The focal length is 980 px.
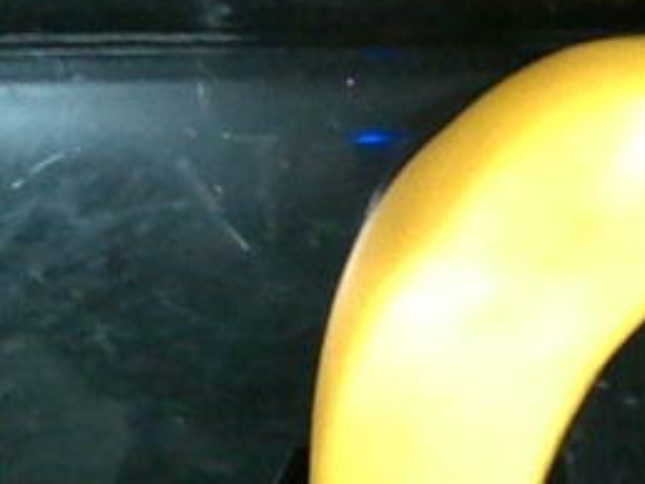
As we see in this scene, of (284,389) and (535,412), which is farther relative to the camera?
(284,389)

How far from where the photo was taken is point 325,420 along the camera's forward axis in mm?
133

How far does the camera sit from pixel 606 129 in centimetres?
11.6

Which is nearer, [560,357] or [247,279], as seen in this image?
[560,357]

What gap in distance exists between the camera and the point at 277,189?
0.172 metres

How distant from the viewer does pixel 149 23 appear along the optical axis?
0.506ft

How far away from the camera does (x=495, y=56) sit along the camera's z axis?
0.165 meters

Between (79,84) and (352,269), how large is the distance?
0.223ft

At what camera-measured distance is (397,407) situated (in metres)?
0.126

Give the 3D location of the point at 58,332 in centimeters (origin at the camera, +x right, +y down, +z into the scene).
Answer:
(-4.5, 1.5, 18.0)

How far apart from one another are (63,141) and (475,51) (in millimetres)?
72

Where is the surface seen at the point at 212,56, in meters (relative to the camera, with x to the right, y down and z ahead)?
(-0.018, -0.032, 0.169)

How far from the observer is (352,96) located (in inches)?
6.61

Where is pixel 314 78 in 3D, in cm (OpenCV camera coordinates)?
(-0.1, -2.8, 16.8)

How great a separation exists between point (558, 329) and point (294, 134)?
66 mm

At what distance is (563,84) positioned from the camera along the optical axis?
0.120m

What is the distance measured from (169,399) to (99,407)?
1.2cm

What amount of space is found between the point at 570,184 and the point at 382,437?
0.134ft

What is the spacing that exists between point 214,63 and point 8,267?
5.0 cm

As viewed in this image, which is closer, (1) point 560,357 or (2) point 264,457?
(1) point 560,357

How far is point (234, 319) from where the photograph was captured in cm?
17.6
